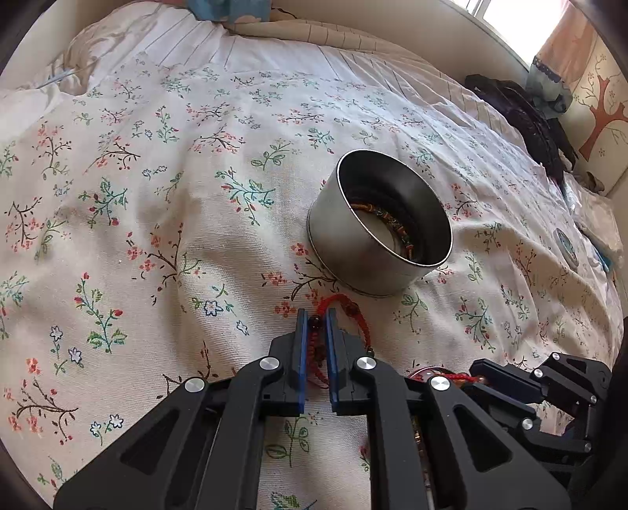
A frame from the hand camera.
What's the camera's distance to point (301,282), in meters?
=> 0.138 meters
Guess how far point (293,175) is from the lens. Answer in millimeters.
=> 185 millimeters
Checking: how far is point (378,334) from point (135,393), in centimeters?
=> 15.0 centimeters
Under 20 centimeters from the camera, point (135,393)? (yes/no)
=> yes
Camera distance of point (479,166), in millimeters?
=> 309 millimeters
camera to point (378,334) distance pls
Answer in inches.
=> 5.8 inches
